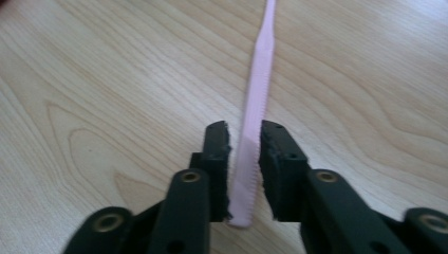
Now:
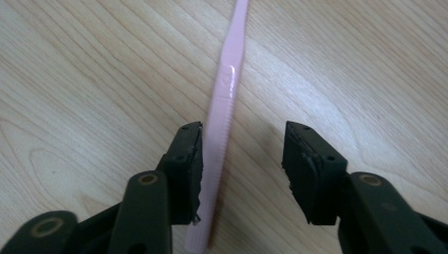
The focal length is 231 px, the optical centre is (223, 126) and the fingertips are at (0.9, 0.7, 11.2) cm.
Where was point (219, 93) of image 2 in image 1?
[255, 77]
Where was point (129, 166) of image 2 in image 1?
[169, 142]
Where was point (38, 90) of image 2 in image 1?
[92, 80]
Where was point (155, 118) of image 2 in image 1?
[197, 97]
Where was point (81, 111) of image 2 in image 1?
[129, 95]
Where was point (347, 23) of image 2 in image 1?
[351, 28]
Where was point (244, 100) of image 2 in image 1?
[278, 81]
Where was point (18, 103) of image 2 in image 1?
[71, 91]
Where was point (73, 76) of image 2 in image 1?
[126, 69]
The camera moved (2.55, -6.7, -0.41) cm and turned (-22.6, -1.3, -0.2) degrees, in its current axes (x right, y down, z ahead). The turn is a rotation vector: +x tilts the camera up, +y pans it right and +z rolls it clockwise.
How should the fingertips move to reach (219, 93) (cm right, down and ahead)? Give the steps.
In image 1: (255, 77)
Lens distortion: small
With the camera's turn undone = (255, 77) rotated by (22.6, 1.3, 0.2) degrees = (267, -34)
Parallax in y = -34 − 93 = -127 px
Pixels from centre = -34 − 126 = -160 px
Depth = (focal length × move down − pixels from centre × move ahead) ÷ parallax = (231 × (-6.7) − (-160) × (-0.41)) ÷ (-127) = (-1547.7 − 65.6) ÷ (-127) = -1613.3 ÷ (-127) = 12.7 cm
Right of the camera = (x − centre x) × depth ÷ focal length = (219 − 223) × 12.7 ÷ 231 = -0.2 cm
Down from the camera = (y − centre y) × depth ÷ focal length = (93 − 126) × 12.7 ÷ 231 = -1.8 cm
Offset = (right, down, depth) − fingertips = (-0.2, -1.8, 12.7) − (0.9, 0.7, 11.2) = (-1.1, -2.5, 1.5) cm
Between the fingers? no
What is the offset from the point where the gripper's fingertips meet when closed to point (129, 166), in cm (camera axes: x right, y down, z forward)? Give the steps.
In image 1: (169, 142)
Lens distortion: small
With the camera's turn undone = (169, 142) rotated by (22.6, 1.3, 0.2) degrees = (172, 48)
Parallax in y = 48 − 166 = -118 px
Pixels from centre = 48 − 126 = -78 px
Depth = (focal length × move down − pixels from centre × move ahead) ÷ parallax = (231 × (-6.7) − (-78) × (-0.41)) ÷ (-118) = (-1547.7 − 31.98) ÷ (-118) = -1579.68 ÷ (-118) = 13.4 cm
Right of the camera = (x − centre x) × depth ÷ focal length = (129 − 223) × 13.4 ÷ 231 = -5.5 cm
Down from the camera = (y − centre y) × depth ÷ focal length = (166 − 126) × 13.4 ÷ 231 = 2.3 cm
Offset = (right, down, depth) − fingertips = (-5.5, 2.3, 13.4) − (0.9, 0.7, 11.2) = (-6.4, 1.6, 2.2) cm
Between the fingers? no
